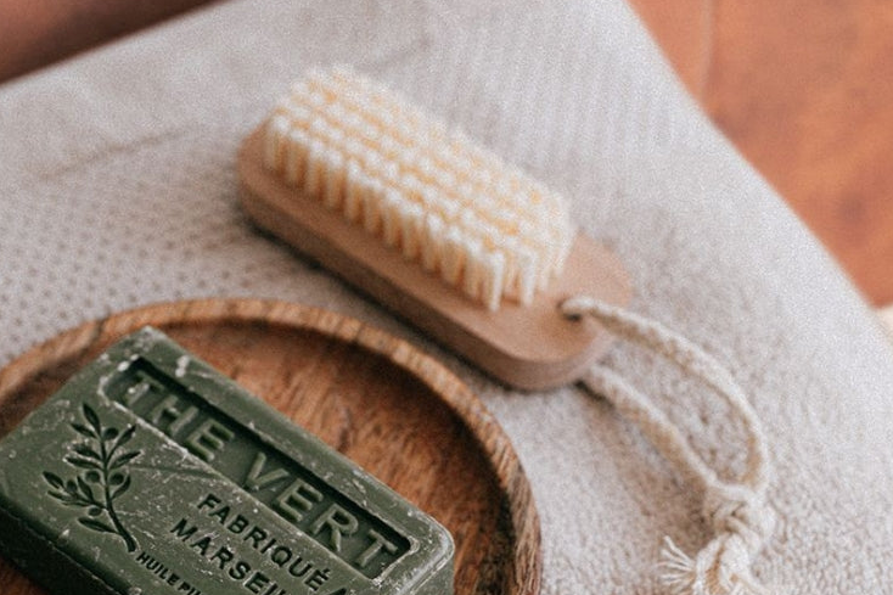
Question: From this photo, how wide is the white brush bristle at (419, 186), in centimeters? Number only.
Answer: 3.4

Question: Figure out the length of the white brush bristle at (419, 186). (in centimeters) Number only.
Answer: 8.4

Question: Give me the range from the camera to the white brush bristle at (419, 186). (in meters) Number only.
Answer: 0.685

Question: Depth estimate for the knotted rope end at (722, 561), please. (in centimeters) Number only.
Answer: 62.6

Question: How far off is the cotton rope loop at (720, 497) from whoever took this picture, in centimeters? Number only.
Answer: 64.0

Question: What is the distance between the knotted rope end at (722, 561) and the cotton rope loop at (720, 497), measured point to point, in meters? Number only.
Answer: 0.019

